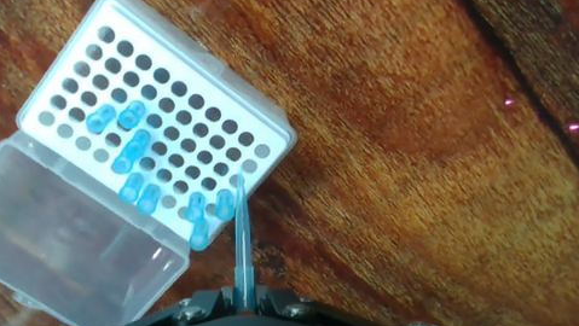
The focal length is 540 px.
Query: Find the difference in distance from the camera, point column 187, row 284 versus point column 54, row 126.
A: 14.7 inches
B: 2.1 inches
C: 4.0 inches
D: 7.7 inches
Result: C
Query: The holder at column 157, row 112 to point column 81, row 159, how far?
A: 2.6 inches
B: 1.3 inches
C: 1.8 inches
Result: C
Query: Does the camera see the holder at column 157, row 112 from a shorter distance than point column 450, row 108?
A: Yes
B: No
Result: A
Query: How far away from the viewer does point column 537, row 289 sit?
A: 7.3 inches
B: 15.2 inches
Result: B
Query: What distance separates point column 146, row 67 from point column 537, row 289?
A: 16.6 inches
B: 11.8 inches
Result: B
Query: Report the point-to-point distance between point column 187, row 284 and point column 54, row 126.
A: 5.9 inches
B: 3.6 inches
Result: A
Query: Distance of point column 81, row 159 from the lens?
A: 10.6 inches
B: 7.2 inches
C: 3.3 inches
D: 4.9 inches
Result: A
